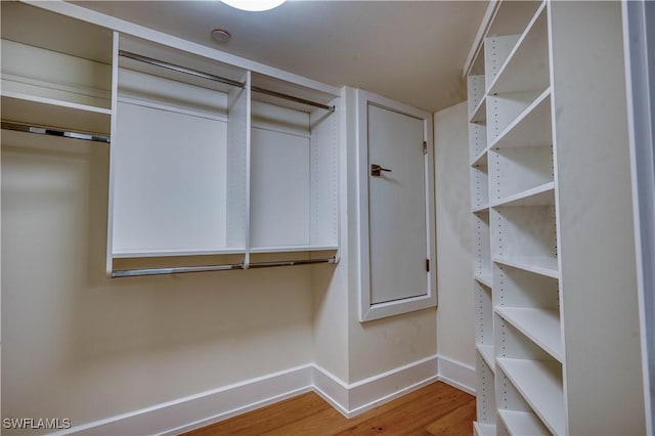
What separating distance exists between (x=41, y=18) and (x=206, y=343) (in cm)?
183

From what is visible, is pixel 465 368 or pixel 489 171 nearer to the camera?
pixel 489 171

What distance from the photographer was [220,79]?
1715 mm

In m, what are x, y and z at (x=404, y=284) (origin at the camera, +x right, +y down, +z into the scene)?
(0.58, 0.50, 2.33)

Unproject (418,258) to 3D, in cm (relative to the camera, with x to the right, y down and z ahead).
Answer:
(71, 32, 243)

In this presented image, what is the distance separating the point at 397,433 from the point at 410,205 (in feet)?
4.95

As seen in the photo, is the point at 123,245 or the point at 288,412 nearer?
the point at 123,245

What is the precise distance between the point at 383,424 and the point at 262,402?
807 millimetres

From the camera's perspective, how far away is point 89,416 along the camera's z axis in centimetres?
160

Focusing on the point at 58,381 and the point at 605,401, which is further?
the point at 58,381

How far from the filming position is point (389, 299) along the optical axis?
2232 mm

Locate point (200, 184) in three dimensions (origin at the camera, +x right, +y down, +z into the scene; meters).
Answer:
(-0.81, -0.21, 1.96)

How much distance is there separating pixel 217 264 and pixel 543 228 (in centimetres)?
181

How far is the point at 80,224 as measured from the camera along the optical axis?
161 cm

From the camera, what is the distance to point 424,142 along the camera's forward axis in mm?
2523

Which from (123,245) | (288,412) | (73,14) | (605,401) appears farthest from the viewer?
(288,412)

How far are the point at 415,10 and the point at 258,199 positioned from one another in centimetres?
142

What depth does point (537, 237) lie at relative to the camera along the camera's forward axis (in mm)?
1462

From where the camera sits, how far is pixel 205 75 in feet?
5.52

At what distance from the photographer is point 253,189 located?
2139 mm

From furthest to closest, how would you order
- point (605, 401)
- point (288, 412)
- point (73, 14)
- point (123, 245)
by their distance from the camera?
point (288, 412), point (123, 245), point (73, 14), point (605, 401)

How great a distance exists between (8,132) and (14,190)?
0.91ft

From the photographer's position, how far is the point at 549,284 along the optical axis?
1441 millimetres
